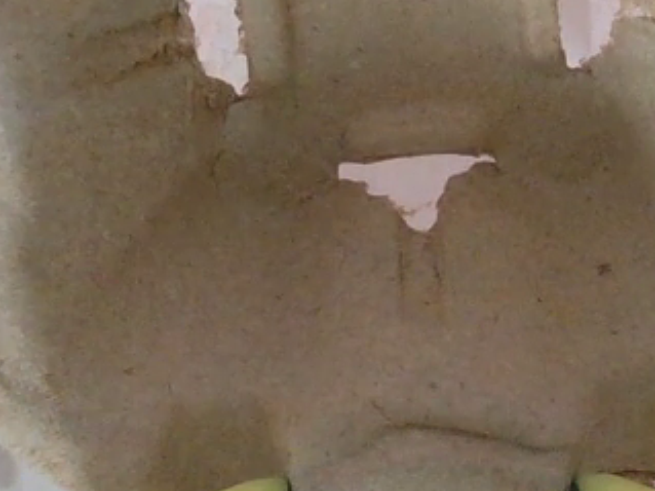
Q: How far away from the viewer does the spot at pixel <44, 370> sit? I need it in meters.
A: 0.090 m.
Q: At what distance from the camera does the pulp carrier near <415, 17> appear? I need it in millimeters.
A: I'd say 102 mm.
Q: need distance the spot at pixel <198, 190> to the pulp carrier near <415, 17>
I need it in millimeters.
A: Roughly 37 mm.
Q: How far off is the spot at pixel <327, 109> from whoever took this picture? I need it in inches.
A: Somewhere near 4.4 in.
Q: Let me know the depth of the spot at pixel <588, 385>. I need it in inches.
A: That's 3.6 in.
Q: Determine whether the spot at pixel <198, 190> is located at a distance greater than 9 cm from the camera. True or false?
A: true
